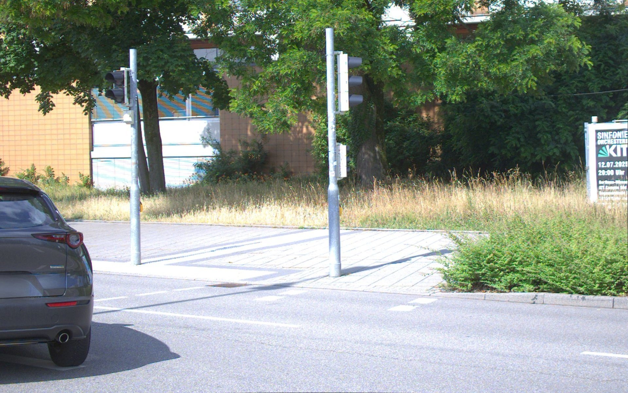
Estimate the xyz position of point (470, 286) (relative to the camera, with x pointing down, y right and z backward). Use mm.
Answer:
(1163, 1974, -13938)

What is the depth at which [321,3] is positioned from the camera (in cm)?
2385

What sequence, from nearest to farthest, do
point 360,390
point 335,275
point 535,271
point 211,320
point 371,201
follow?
1. point 360,390
2. point 211,320
3. point 535,271
4. point 335,275
5. point 371,201

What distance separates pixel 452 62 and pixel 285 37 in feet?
12.1

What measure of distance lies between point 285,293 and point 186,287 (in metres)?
1.69

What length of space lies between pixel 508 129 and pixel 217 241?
1267 cm

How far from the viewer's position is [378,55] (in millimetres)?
24438

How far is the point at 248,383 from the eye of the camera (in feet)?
26.8

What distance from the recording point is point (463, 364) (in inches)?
354

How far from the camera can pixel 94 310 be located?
7.99 m

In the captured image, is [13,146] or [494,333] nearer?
[494,333]

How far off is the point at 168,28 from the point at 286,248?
793 cm

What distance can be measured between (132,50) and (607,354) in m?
17.9

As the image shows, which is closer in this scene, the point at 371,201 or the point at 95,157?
the point at 371,201

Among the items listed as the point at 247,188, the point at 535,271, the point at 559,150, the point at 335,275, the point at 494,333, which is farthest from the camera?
the point at 247,188

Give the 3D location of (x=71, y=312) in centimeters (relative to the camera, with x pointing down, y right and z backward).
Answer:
(83, -169, -787)

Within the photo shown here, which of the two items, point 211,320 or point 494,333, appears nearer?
point 494,333

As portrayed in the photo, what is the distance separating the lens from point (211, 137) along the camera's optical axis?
4264 cm

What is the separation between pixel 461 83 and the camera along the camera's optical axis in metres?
24.7

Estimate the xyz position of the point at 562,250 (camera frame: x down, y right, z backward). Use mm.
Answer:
(681, 2992, -13379)

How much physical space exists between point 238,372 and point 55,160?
37986mm

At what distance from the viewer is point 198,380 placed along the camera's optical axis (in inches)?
332

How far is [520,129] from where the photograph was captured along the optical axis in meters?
31.1
